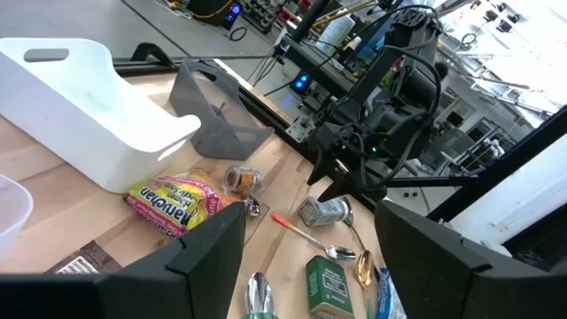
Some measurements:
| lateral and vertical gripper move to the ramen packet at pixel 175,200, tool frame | 135 millimetres left / 95 millimetres down |
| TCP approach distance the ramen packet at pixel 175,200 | 191 millimetres |
